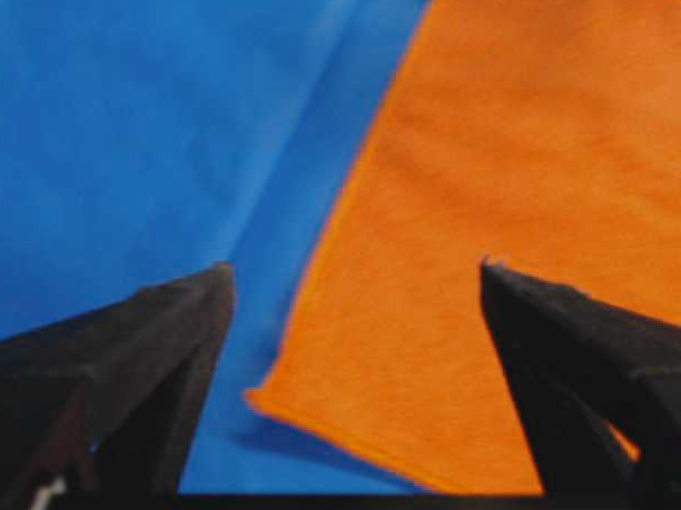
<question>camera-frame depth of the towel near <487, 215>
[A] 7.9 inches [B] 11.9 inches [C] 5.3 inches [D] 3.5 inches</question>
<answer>[B] 11.9 inches</answer>
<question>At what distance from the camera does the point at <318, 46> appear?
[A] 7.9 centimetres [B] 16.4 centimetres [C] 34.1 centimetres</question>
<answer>[C] 34.1 centimetres</answer>
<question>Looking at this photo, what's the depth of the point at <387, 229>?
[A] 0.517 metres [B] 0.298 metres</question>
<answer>[B] 0.298 metres</answer>
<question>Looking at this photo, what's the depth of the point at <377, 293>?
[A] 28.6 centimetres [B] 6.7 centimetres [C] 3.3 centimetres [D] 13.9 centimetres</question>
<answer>[A] 28.6 centimetres</answer>
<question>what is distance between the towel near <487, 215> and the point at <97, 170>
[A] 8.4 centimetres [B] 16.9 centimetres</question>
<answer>[B] 16.9 centimetres</answer>
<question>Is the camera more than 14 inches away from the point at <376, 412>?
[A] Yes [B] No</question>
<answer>[B] No</answer>
